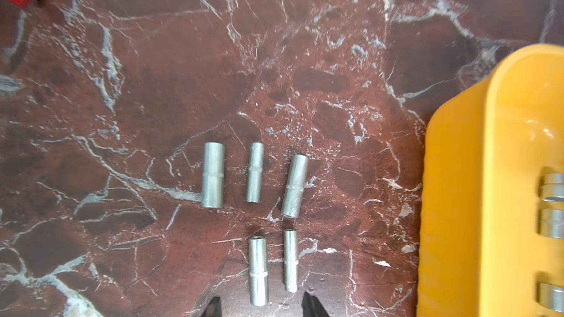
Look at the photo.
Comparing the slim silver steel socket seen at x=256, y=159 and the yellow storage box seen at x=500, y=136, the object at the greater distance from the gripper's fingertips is the yellow storage box.
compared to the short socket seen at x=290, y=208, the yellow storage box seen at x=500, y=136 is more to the right in this shot.
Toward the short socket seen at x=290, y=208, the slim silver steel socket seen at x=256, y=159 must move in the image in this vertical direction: down.
